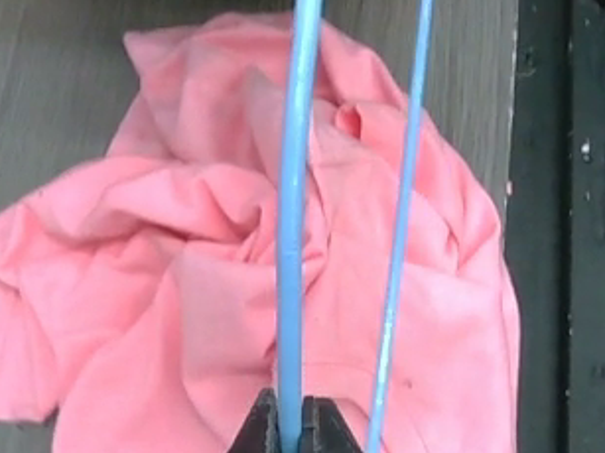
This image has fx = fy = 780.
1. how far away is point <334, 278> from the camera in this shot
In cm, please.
30.2 cm
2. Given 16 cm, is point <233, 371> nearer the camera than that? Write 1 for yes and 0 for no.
0
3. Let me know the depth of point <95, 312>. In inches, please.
14.7 in
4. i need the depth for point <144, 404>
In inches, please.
13.4 in
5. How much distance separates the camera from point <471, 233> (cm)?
36.3 cm
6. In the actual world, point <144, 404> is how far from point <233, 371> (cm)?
5.1 cm
